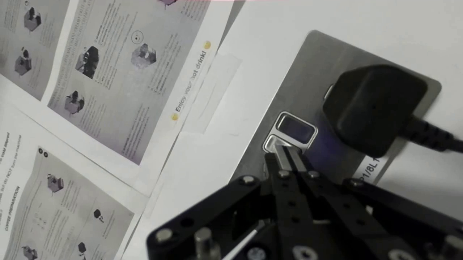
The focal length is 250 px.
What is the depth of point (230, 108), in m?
0.191
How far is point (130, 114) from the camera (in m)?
0.216
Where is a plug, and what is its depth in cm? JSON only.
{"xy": [377, 93], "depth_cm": 13.7}
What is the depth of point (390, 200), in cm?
10.4
